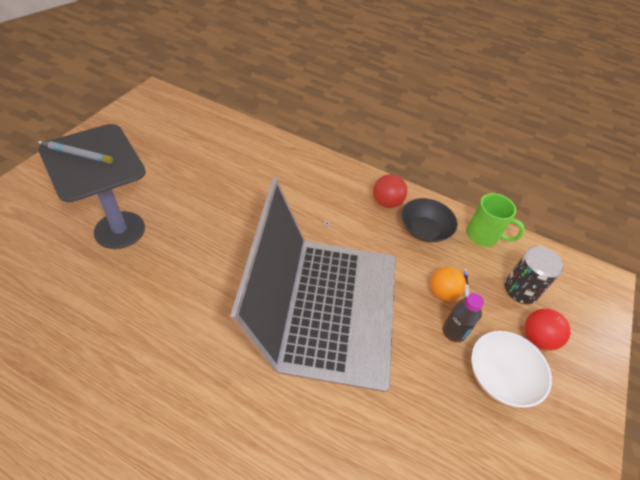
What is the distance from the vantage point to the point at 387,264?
95.6 cm

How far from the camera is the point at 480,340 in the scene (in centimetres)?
82.6

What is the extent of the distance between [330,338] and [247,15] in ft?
9.208

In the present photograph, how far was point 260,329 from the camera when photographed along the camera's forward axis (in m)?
0.735

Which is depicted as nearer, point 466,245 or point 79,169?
point 79,169

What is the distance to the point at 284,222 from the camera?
2.848ft

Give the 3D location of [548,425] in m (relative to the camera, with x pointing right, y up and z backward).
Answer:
(0.396, -0.322, -0.782)

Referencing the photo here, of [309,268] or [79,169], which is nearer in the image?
[79,169]

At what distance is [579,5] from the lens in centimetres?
361.2

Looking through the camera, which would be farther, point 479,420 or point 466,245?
point 466,245

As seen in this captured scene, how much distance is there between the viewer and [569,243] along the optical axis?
1.976m

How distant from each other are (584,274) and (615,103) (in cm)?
229.5

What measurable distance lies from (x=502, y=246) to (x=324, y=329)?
0.475m

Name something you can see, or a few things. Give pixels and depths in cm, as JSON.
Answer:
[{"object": "mug", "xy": [491, 226], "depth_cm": 97.5}, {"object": "bowl", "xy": [511, 369], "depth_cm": 83.8}]

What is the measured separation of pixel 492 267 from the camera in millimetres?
991

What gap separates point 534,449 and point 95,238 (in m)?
0.917

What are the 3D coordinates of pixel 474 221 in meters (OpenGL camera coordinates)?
(0.345, 0.041, -1.007)

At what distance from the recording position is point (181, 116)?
1.224 m
